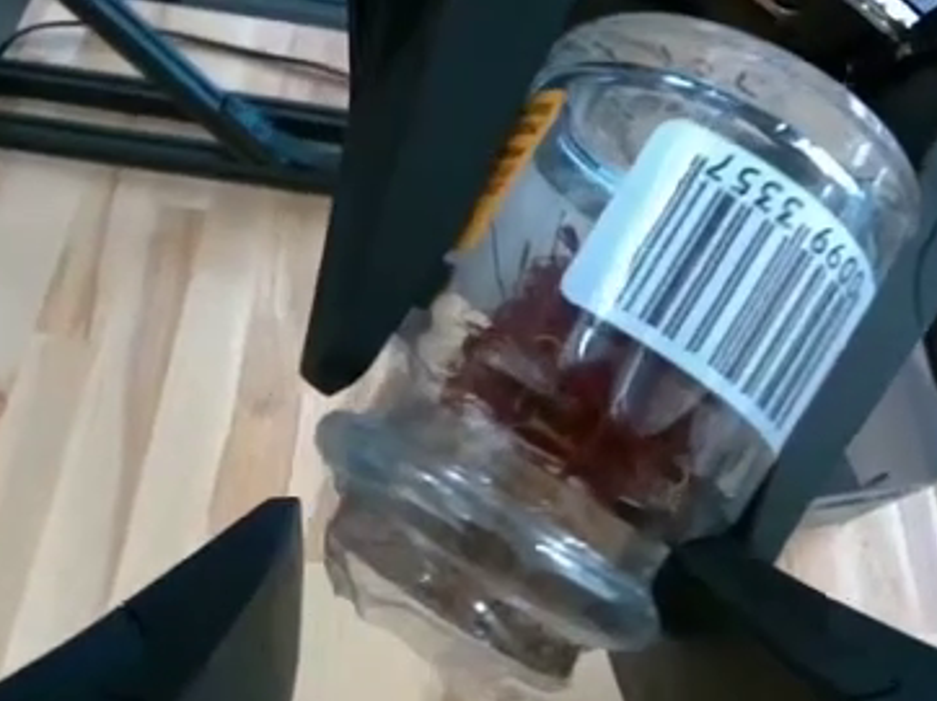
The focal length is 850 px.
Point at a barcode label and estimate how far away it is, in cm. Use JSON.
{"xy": [720, 270], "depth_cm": 7.1}
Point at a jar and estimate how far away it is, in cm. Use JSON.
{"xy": [697, 218], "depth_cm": 7.1}
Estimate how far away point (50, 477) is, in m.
0.493
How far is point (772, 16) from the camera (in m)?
0.115
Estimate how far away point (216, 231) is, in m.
0.599
